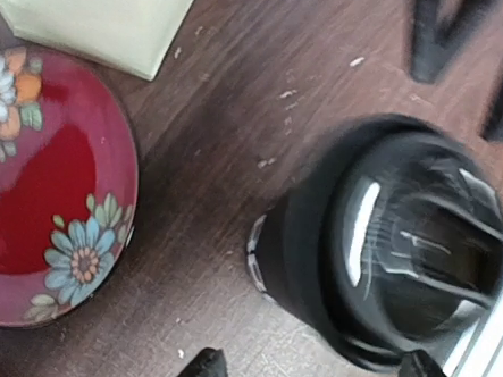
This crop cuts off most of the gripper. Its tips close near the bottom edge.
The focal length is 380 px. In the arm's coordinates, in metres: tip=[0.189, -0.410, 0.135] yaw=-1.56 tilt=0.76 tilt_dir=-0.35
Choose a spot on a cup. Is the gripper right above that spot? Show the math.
Cup: pixel (390, 239)
Spot straight below the gripper: (246, 319)
Gap right in the image ≈ 0.022 m
Gap up in the image ≈ 0.036 m
Image right, in the arm's axes = (cos(yaw), sin(yaw)) = (cos(-1.56), sin(-1.56)) = (0.011, -1.000)
Image up, in the arm's axes = (-sin(yaw), cos(yaw)) = (1.000, 0.011)
Move = gap right · image right + gap up · image up = 0.022 · (0.011, -1.000) + 0.036 · (1.000, 0.011) = (0.036, -0.022) m
Target = tip + move = (0.189, -0.410) + (0.036, -0.022) = (0.225, -0.432) m
Distance to move = √(0.036² + (-0.022)²) = 0.042 m
Lined up (within 0.02 m)? 0.042 ≥ 0.02, so no
